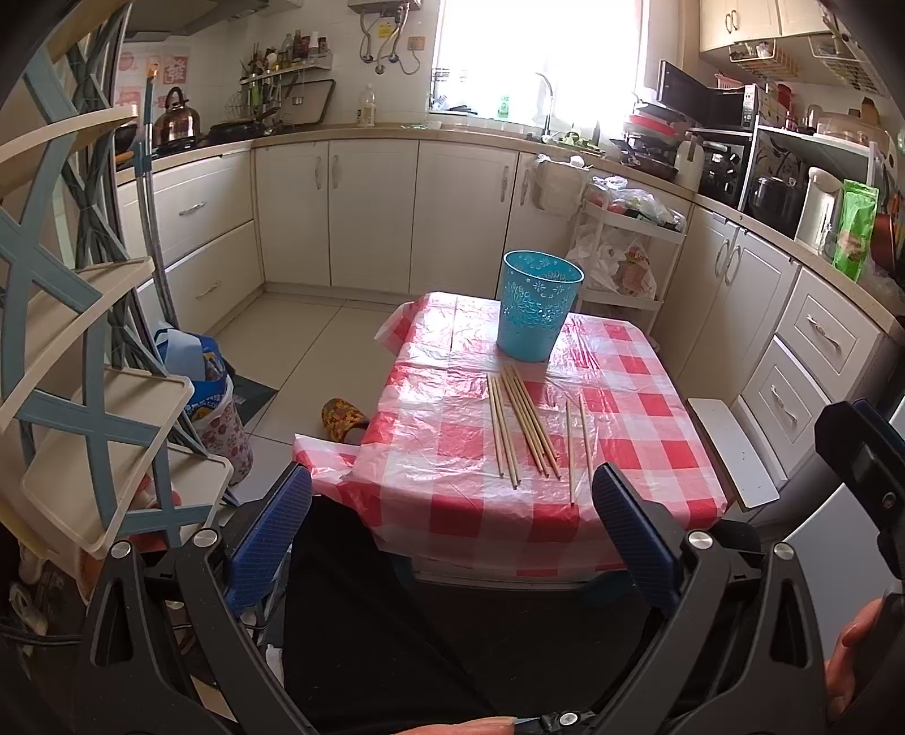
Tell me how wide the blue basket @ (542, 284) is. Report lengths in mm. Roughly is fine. 109 mm
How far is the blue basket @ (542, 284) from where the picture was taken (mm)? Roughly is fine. 485 mm
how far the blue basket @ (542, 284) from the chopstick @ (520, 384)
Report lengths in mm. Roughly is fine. 156 mm
